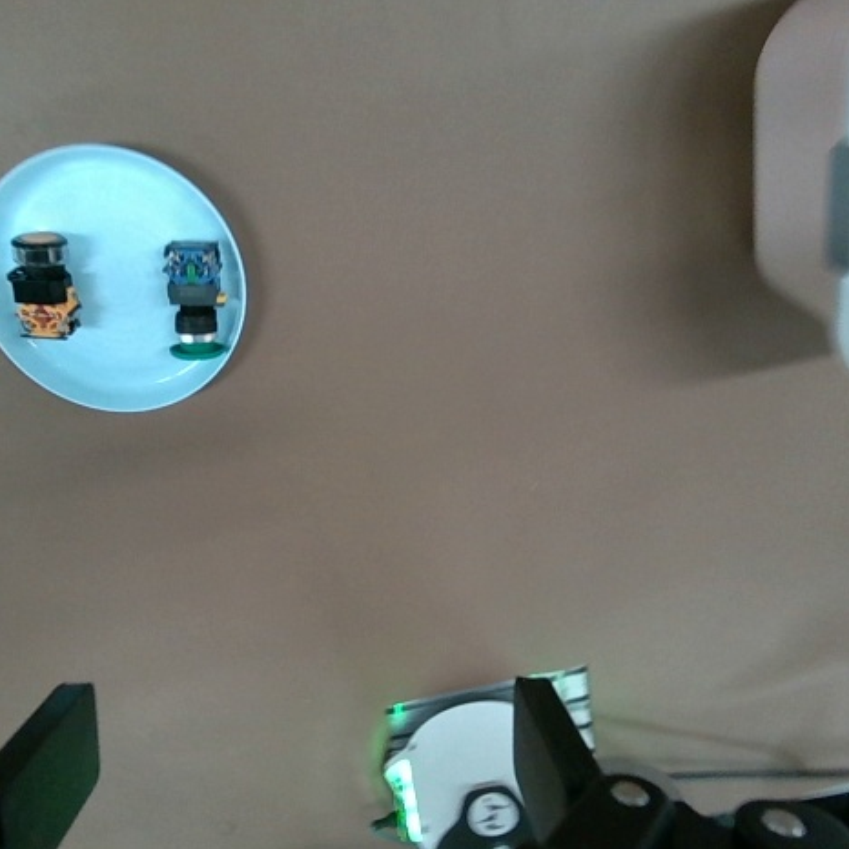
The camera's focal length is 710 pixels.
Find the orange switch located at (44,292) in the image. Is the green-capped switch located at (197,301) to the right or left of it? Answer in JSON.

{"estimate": "right"}

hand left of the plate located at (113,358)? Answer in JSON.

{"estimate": false}

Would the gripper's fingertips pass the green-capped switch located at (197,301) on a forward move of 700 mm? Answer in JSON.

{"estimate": true}

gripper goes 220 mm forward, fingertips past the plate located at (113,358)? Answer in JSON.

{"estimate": false}

